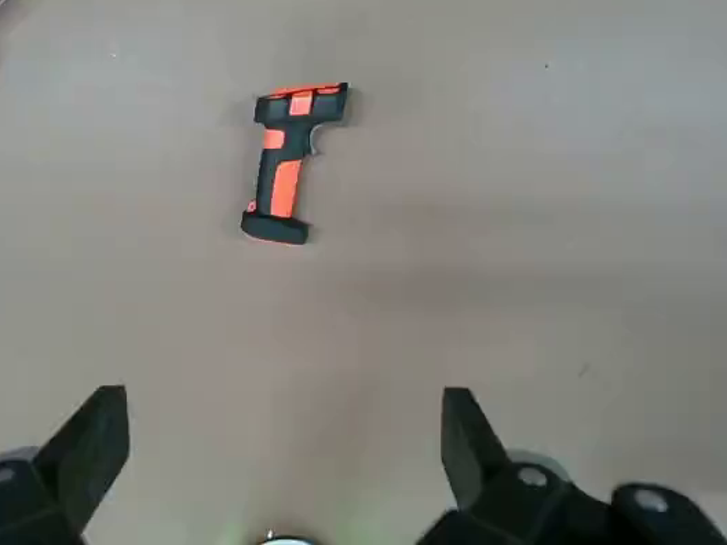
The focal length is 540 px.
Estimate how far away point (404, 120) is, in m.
0.637
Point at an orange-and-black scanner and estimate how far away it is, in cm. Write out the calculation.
Location: (288, 160)
Endpoints: (262, 238), (305, 87)
Size in pixels = √((305 - 262)² + (238 - 87)²) = 157 px
Actual size ≈ 17.8 cm
Depth = focal length × actual size / size in pixels = 540 × 17.8 / 157 = 61.2 cm
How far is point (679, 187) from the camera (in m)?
0.660
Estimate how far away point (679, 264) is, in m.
0.674
